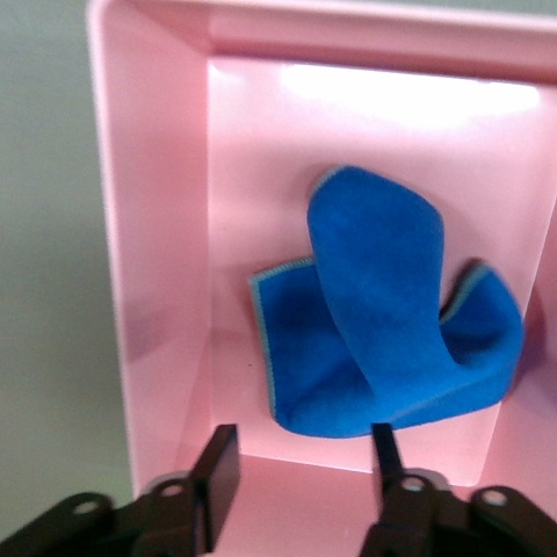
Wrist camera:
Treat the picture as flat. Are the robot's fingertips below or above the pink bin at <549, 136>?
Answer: below
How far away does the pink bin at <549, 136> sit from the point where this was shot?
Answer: about 262 millimetres
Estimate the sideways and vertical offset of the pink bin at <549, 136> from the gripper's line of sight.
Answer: right: 138 millimetres, up: 132 millimetres
